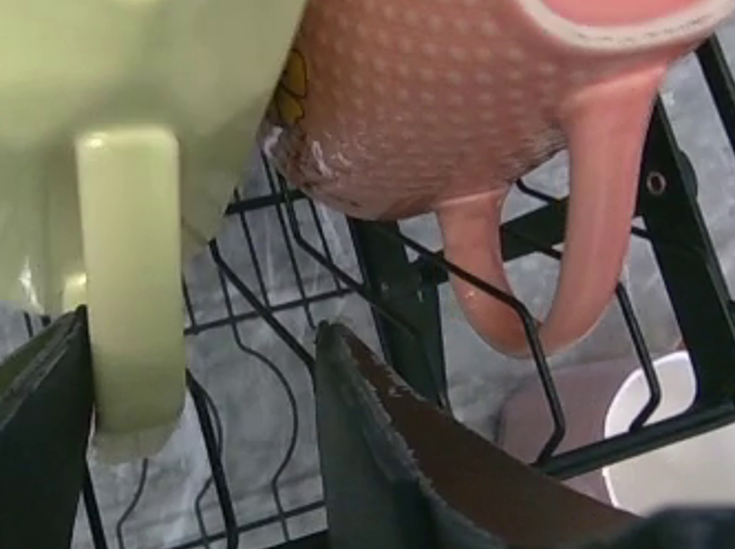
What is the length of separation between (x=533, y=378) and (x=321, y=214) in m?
0.137

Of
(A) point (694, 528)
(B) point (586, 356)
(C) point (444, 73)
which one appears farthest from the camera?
(B) point (586, 356)

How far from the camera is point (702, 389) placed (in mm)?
204

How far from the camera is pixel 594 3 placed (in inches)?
5.37

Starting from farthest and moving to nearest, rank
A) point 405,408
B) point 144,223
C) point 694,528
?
point 144,223 → point 405,408 → point 694,528

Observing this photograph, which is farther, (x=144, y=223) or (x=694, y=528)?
(x=144, y=223)

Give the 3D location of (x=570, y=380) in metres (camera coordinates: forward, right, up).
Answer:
(0.440, 0.097, -0.051)

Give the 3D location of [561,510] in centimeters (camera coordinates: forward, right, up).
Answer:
(7.6, 1.6, -2.0)

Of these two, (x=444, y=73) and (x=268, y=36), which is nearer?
(x=268, y=36)

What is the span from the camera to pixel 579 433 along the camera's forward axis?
1.201ft

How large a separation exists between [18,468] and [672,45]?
0.116m

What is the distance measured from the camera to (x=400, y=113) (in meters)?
0.168

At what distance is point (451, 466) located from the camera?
89mm

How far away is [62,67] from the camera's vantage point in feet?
0.359

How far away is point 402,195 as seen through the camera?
19.8 centimetres

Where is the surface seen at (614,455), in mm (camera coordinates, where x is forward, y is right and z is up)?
(191, 51, -38)

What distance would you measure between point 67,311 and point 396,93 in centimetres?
7.3

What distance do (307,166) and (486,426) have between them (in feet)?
0.893

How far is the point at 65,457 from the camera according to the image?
120 mm

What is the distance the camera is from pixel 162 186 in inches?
4.96

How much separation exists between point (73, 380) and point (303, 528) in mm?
301

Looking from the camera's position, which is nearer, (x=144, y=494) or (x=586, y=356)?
(x=144, y=494)
